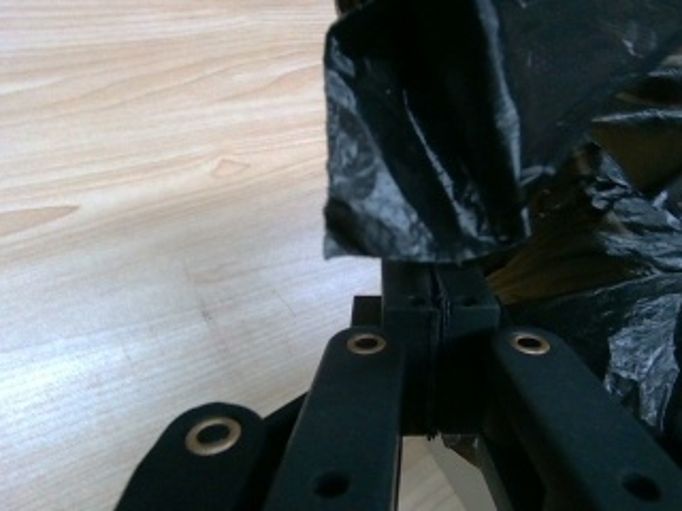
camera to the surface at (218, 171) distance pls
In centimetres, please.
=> 25.1
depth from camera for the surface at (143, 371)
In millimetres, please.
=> 192
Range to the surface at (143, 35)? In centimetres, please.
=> 28.8
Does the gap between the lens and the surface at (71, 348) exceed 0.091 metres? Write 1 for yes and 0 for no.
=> 1
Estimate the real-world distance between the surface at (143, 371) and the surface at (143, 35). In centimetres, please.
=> 20.8
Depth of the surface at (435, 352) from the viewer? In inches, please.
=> 3.2
